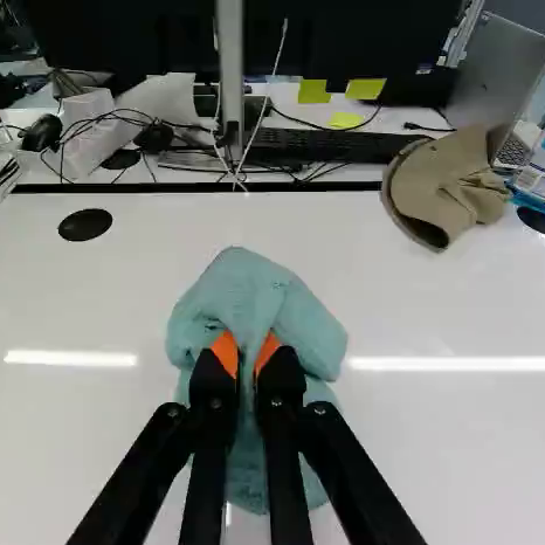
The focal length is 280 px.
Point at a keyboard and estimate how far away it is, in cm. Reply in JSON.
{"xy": [356, 146], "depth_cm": 59.1}
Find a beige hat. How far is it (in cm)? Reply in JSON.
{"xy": [441, 187], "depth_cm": 50.7}
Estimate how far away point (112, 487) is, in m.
0.09
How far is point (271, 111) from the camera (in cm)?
77.8
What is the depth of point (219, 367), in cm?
13.6
